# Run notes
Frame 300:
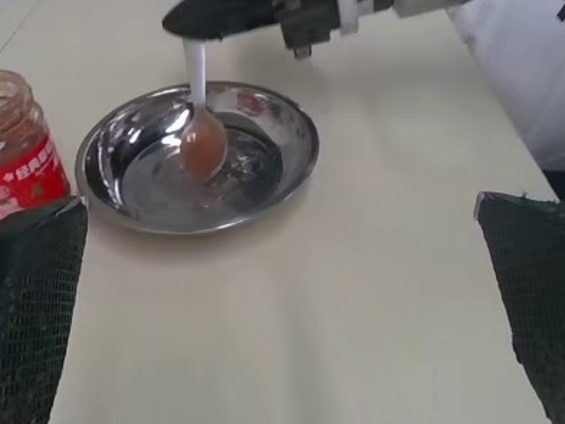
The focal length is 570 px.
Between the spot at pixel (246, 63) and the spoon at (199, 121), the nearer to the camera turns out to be the spoon at (199, 121).
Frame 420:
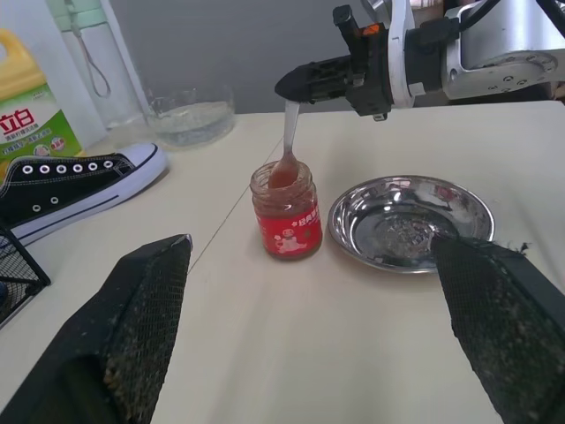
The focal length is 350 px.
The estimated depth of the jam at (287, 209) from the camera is 28.6 cm.
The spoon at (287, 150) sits 32.2 cm from the camera.
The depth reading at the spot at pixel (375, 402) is 21.0 cm.
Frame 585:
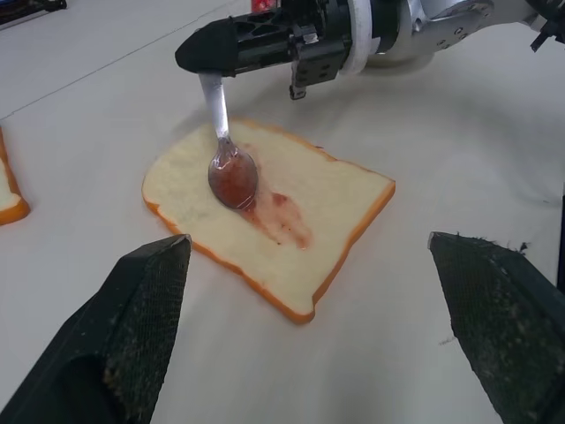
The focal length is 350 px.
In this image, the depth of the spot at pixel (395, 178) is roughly 24.1 cm.
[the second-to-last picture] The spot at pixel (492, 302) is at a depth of 7.1 cm.
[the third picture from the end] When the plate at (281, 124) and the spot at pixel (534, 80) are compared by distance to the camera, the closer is the plate at (281, 124).
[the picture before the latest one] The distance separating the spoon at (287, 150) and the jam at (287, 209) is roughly 6.6 cm.
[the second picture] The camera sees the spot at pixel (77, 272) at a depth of 36.2 cm.
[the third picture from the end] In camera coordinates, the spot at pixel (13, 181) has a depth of 27.4 cm.
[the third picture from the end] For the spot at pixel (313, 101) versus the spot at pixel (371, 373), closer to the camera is the spot at pixel (371, 373).
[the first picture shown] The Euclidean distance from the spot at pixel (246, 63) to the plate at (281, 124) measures 11.0 cm.
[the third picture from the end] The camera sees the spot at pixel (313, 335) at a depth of 25.8 cm.
